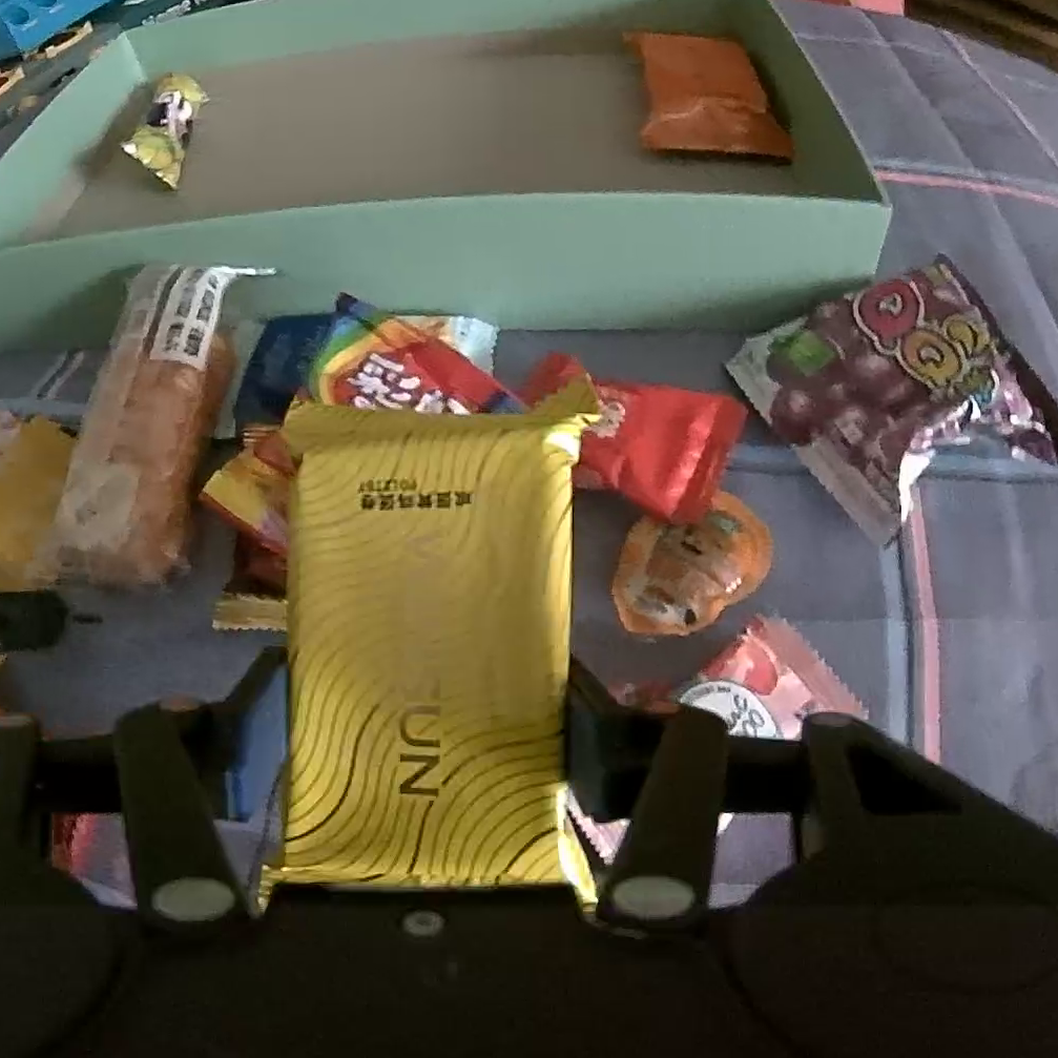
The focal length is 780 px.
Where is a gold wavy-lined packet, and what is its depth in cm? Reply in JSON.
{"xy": [428, 628], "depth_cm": 13.1}
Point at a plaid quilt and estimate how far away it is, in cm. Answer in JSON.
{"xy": [1056, 296], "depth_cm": 23.8}
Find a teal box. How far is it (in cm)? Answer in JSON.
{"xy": [390, 248], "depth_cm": 24.9}
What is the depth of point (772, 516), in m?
0.213
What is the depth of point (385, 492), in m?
0.141
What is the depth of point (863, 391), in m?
0.206
